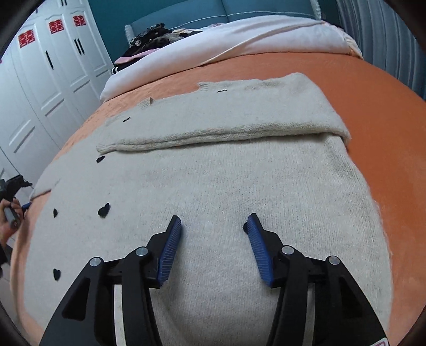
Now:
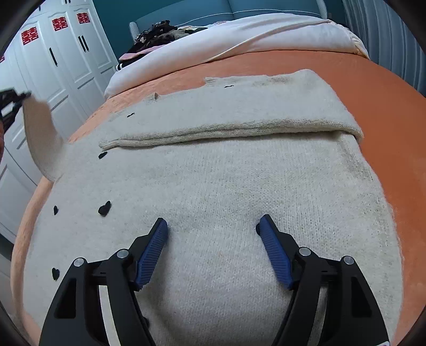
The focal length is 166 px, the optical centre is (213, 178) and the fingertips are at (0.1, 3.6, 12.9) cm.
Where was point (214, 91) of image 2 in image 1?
[207, 96]
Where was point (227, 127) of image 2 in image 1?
[219, 131]
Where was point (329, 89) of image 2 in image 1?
[318, 92]
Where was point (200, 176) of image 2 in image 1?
[193, 178]
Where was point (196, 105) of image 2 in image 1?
[189, 110]
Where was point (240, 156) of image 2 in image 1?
[230, 159]
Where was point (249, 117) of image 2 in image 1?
[239, 122]
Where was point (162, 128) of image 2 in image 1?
[157, 133]
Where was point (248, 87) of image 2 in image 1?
[240, 91]
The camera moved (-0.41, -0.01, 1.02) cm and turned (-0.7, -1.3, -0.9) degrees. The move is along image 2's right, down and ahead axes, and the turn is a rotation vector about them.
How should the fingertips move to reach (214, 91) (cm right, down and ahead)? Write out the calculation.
Match in image 1: (207, 96)
Lens distortion: too large to triangulate
Depth ≈ 25.8 cm
Right of the camera ≈ 0.1 cm
Down from the camera ≈ -14.9 cm
From the fingertips = (right, down, depth) - fingertips = (0.1, -14.9, 25.8) - (0.1, 3.6, 12.9) = (0.0, -18.5, 12.9) cm
Would closing now pinch that exact spot? no
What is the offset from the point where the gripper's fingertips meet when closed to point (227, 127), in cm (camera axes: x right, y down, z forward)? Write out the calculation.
Match in image 1: (219, 131)
Lens distortion: small
Corrected for the turn = (219, 131) rotated by (0.7, 1.3, 0.9) degrees = (224, 129)
Disparity in x = 224 - 227 = -3 px, too small to triangulate
Depth ≈ 17.0 cm
Right of the camera ≈ 1.5 cm
Down from the camera ≈ -5.4 cm
From the fingertips = (right, down, depth) - fingertips = (1.5, -5.4, 17.0) - (0.1, 3.6, 12.9) = (1.4, -9.0, 4.1) cm
Would closing now pinch that exact spot? no
